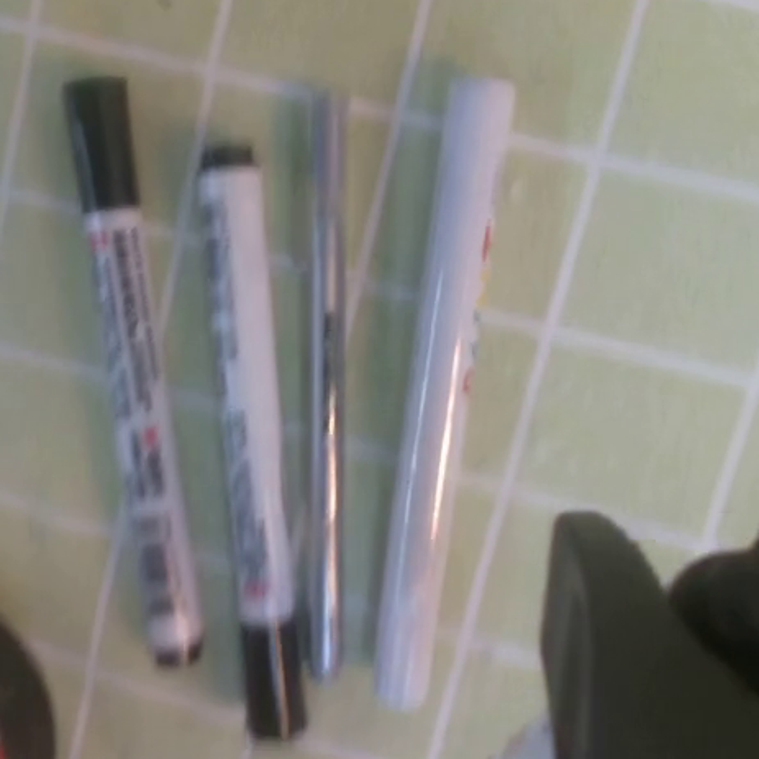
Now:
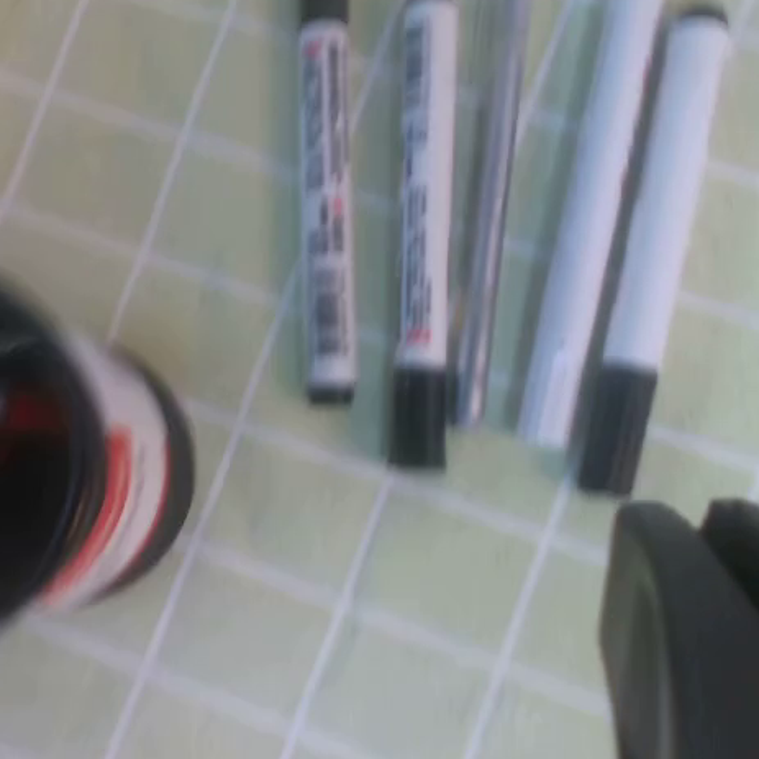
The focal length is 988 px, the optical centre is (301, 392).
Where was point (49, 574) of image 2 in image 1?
out of view
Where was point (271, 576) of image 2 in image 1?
out of view
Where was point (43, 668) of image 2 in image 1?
out of view
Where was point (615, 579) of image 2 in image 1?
on the gripper
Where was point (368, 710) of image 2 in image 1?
out of view
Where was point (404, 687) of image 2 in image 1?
out of view
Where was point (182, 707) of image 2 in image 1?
out of view
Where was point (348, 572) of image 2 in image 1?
out of view
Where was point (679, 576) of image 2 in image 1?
on the gripper
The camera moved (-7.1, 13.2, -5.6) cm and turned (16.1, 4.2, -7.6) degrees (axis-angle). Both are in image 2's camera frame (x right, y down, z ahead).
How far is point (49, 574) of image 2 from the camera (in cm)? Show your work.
In image 1: out of view, so can't triangulate
Depth ≈ 21.1 cm
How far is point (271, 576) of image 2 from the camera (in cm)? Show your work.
In image 1: out of view, so can't triangulate
Depth ≈ 29.3 cm
